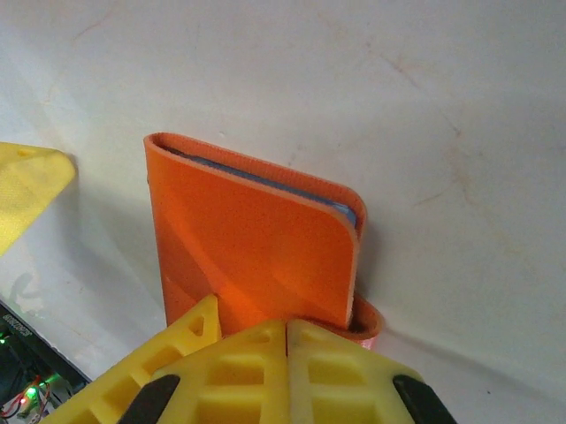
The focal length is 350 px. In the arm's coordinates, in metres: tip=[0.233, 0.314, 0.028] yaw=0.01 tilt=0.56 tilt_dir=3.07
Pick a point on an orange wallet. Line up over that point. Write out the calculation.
Orange wallet: pixel (274, 251)
Spot straight below the gripper: (315, 302)
Gap right in the picture: about -0.008 m
Gap up in the picture: about 0.022 m
Picture right, in the arm's axes = (cos(yaw), sin(yaw)) = (cos(0.01), sin(0.01)) = (1.000, 0.010)
Picture up, in the arm's axes = (-sin(yaw), cos(yaw)) = (-0.010, 1.000)
Move = gap right * picture right + gap up * picture up = -0.008 * (1.000, 0.010) + 0.022 * (-0.010, 1.000) = (-0.008, 0.022) m
Target = tip + move = (0.233, 0.314) + (-0.008, 0.022) = (0.225, 0.336) m
Length of the move = sqrt((-0.008)^2 + 0.022^2) = 0.023 m
Already lined up (within 0.02 m)? 0.023 >= 0.02, so no
